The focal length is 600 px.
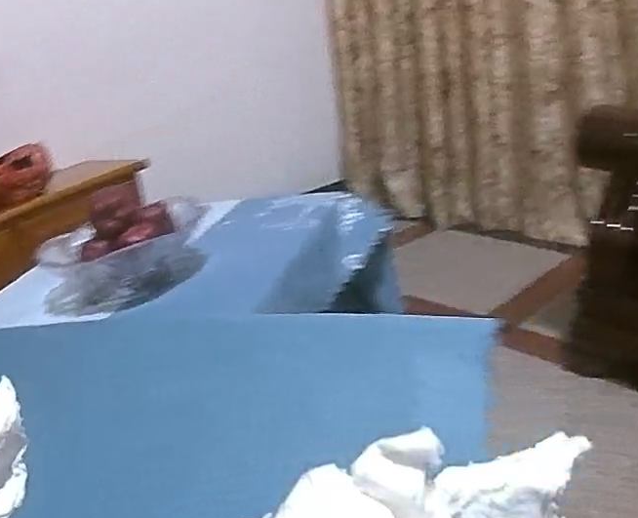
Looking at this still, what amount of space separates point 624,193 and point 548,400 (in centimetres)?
51.0

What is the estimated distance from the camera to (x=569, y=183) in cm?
209.5

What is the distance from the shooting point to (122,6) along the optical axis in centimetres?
194.7

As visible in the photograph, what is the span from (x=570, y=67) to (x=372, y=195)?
3.673ft

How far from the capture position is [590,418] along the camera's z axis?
1.18 metres

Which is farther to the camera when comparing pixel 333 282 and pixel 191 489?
pixel 333 282

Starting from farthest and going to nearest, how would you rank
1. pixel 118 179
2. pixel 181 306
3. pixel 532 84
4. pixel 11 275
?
pixel 532 84 > pixel 118 179 > pixel 11 275 > pixel 181 306

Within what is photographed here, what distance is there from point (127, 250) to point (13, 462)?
0.62 m

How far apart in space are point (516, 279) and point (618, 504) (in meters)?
1.06

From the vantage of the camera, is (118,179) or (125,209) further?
(118,179)

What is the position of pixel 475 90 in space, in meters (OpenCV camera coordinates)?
(0.593, -0.682, 2.236)

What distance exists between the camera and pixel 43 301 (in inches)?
35.65

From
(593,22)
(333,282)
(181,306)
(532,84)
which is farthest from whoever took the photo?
(532,84)

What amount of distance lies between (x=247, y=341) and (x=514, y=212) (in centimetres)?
188.9

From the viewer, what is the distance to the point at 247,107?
7.897ft

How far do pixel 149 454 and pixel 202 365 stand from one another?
138 mm

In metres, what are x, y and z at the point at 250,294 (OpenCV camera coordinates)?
(-0.090, 0.045, 0.783)

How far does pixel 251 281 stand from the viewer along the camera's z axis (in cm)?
82.4

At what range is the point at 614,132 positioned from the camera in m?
1.14

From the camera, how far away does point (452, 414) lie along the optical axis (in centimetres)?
46.8

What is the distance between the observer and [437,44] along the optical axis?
2.28 meters

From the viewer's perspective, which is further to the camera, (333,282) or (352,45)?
(352,45)

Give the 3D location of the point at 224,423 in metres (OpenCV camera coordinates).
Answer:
(-0.083, 0.141, 0.500)
